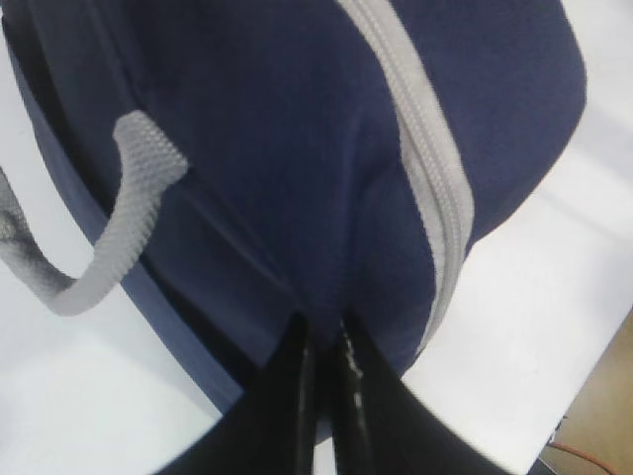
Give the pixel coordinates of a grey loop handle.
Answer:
[120,219]

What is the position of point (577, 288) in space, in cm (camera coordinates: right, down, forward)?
(17.4, 4.5, 32.8)

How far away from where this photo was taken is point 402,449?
66 mm

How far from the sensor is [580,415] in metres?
0.30

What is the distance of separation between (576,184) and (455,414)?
190mm

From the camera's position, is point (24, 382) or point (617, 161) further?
point (617, 161)

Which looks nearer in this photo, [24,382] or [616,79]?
[24,382]

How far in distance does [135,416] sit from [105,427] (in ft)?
0.05

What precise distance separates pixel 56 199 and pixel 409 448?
30.1 centimetres

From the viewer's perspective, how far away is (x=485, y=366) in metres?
0.30

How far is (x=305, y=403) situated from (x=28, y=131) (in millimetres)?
322

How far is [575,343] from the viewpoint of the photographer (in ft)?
1.03

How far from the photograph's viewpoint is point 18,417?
0.856ft

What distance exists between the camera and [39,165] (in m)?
0.32

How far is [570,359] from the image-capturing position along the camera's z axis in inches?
12.20

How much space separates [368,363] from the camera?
0.09 meters

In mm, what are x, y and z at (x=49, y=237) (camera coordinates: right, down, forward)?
(-161, 10, 297)
